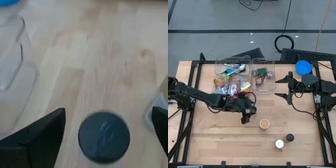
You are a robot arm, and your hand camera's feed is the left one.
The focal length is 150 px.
gripper line to the black lid at [104, 137], vertical (wrist cam)	down by 29 millimetres
forward reach from the fingertips to the black lid at [104, 137]	9 millimetres
the black lid at [104, 137] horizontal offset from tool tip	left by 1 millimetre
